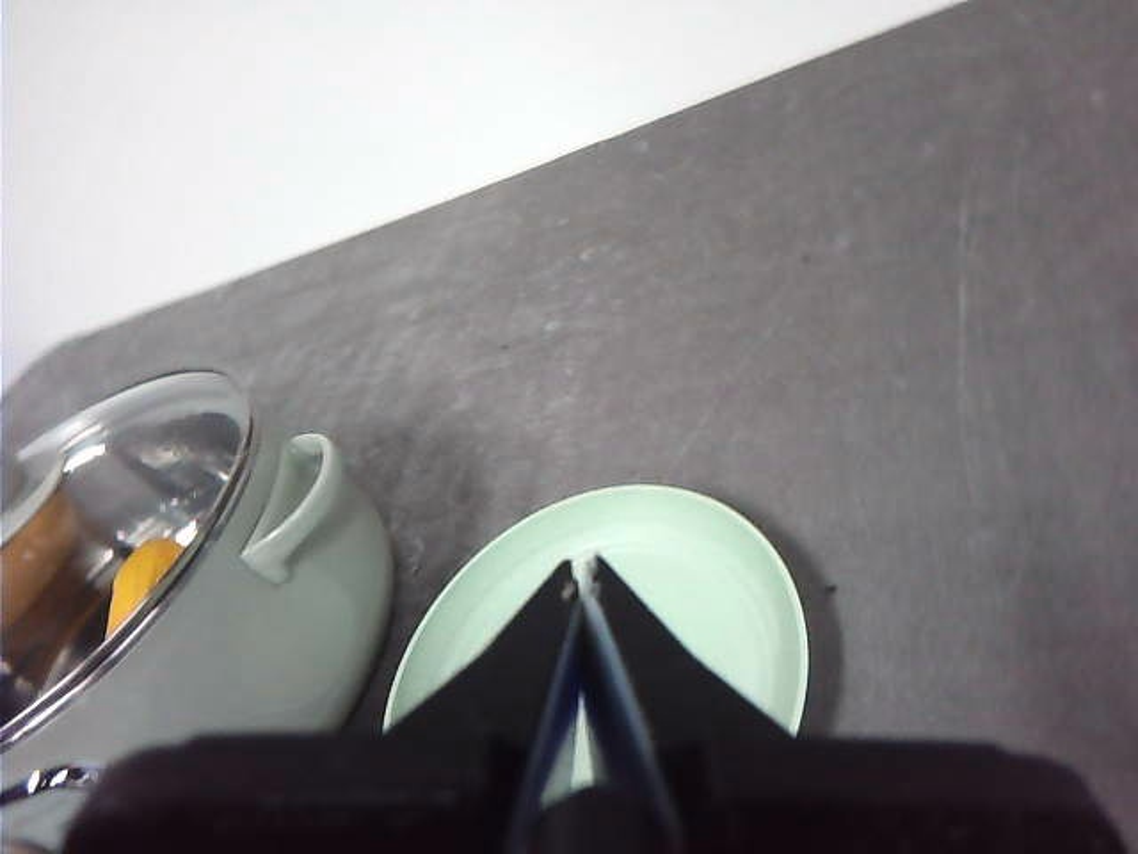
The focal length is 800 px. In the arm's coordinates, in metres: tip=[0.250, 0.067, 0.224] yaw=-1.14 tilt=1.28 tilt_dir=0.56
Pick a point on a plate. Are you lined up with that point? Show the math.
Plate: pixel (712, 568)
Spot straight below the gripper: below the picture
Gap right in the picture ≈ -0.012 m
Gap up in the picture ≈ 0.158 m
Picture right, in the arm's axes = (cos(yaw), sin(yaw)) = (cos(-1.14), sin(-1.14)) = (0.418, -0.909)
Picture up, in the arm's axes = (-sin(yaw), cos(yaw)) = (0.909, 0.418)
Move = gap right × picture right + gap up × picture up = -0.012 × (0.418, -0.909) + 0.158 × (0.909, 0.418) = (0.139, 0.077) m
New position = tip + move = (0.250, 0.067) + (0.139, 0.077) = (0.389, 0.144) m
Distance to move = √(0.139² + 0.077²) = 0.159 m
Lined up (within 0.02 m)? 0.159 ≥ 0.02, so no
